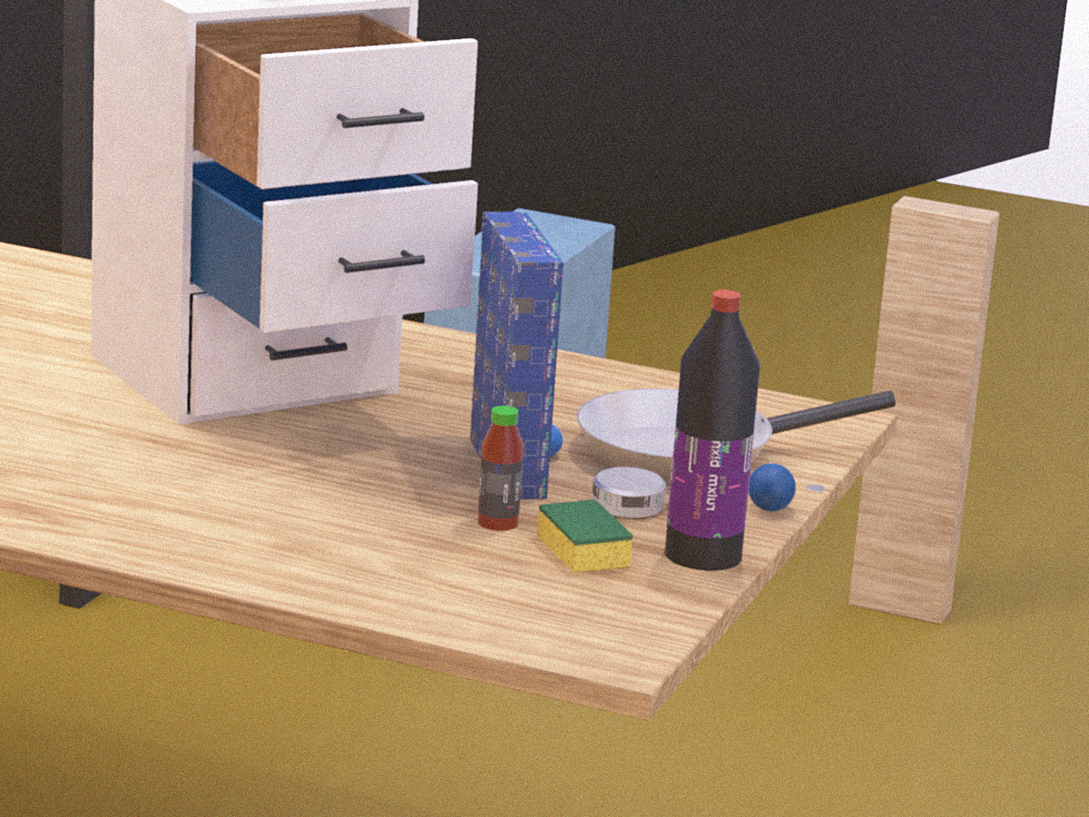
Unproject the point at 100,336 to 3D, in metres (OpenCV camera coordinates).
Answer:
(-0.571, -0.093, 3.792)

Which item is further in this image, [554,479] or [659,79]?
[659,79]

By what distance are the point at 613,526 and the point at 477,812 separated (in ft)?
4.169

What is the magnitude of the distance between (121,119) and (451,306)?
1.594 ft

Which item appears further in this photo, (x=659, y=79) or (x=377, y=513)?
(x=659, y=79)

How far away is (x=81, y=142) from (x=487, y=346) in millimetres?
1464

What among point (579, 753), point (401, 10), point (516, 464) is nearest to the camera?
point (516, 464)

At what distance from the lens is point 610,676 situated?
302.2cm

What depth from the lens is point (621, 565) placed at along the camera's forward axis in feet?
10.772

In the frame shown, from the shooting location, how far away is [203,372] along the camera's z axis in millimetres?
3596

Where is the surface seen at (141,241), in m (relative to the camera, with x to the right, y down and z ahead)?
(-0.498, -0.206, 3.641)

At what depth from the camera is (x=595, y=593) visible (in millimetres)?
3218

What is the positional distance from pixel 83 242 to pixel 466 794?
1.114 metres

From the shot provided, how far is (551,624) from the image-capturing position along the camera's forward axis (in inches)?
123.40

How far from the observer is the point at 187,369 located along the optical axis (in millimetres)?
3596

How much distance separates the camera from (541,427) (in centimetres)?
343.0

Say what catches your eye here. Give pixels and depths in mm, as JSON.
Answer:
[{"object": "can", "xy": [630, 492], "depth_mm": 3409}, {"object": "bottle", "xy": [713, 442], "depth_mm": 3242}]

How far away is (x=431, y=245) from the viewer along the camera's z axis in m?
3.492
